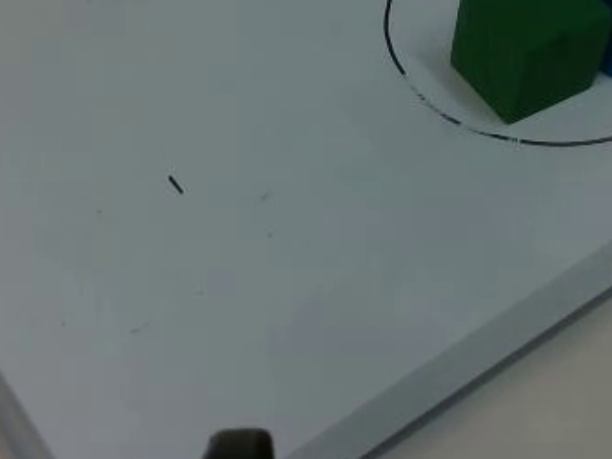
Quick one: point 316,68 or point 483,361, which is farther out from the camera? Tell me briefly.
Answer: Point 316,68.
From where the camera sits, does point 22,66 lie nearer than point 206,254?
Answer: No
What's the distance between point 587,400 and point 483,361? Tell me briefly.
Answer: Somewhere around 4.1 cm.
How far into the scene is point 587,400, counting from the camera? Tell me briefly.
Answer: Roughly 43.2 cm.
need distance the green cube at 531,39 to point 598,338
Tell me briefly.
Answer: About 13.2 cm.
